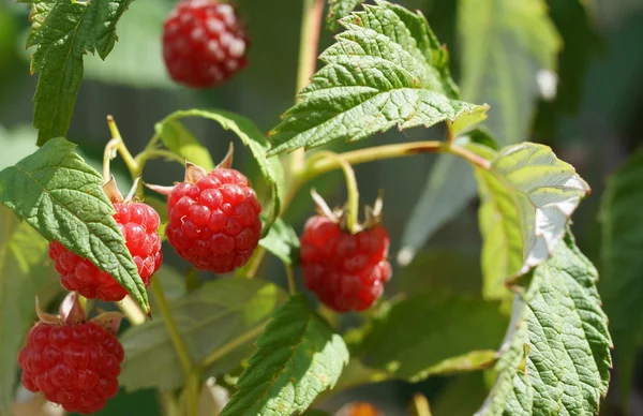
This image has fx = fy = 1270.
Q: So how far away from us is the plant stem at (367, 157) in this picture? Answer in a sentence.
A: Seen from the camera, the plant stem at (367, 157) lies at a depth of 10 inches.
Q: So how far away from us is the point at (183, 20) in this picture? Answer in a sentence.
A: Seen from the camera, the point at (183, 20) lies at a depth of 11 inches.
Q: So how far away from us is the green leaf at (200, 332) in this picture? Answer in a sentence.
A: Seen from the camera, the green leaf at (200, 332) lies at a depth of 10 inches.
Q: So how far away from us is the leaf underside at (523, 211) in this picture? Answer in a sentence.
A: Seen from the camera, the leaf underside at (523, 211) lies at a depth of 9 inches.
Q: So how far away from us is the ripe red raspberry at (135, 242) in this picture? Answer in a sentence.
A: Seen from the camera, the ripe red raspberry at (135, 242) lies at a depth of 8 inches.
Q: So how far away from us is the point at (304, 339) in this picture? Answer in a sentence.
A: Seen from the camera, the point at (304, 339) lies at a depth of 9 inches.
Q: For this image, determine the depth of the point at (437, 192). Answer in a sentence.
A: The point at (437, 192) sits 12 inches from the camera.
